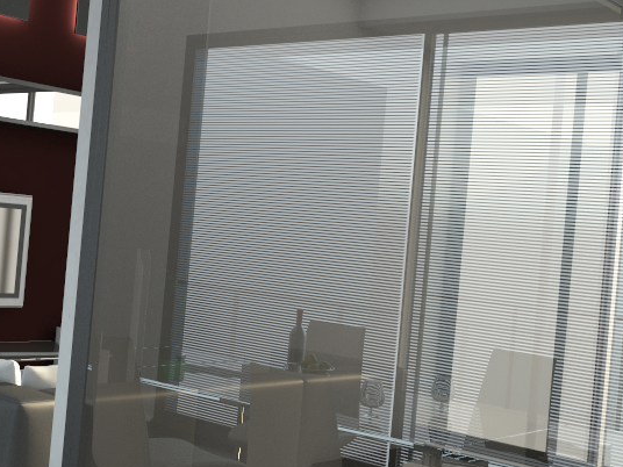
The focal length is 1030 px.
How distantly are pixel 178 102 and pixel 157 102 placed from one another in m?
0.07

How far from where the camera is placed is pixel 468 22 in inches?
75.3

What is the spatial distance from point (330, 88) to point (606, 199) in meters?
0.64

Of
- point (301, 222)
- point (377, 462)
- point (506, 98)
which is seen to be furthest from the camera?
point (301, 222)

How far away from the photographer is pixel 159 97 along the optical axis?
2436mm

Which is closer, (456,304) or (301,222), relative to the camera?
(456,304)

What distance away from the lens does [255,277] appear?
2.22 metres

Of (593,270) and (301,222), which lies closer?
(593,270)

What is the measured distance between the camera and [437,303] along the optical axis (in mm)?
1923

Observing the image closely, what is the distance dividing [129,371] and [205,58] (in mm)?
761

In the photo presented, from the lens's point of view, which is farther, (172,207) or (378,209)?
(172,207)

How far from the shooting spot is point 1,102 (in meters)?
6.95

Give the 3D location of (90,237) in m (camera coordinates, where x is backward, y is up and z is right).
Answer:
(-2.56, -0.01, -0.55)

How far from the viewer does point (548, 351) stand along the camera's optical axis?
5.84 ft

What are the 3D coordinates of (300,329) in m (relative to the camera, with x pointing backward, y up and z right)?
(-2.13, -0.20, -0.02)

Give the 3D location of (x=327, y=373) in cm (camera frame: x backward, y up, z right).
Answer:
(-208, -28, 3)

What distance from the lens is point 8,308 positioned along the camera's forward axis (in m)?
7.47

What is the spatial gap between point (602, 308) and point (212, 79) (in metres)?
1.04

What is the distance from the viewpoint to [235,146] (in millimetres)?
2273

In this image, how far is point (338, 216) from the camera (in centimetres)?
208

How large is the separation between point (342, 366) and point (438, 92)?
22.4 inches

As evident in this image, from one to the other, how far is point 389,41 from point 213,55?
0.49m

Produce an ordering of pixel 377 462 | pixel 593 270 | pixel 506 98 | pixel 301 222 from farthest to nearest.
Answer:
pixel 301 222
pixel 377 462
pixel 506 98
pixel 593 270
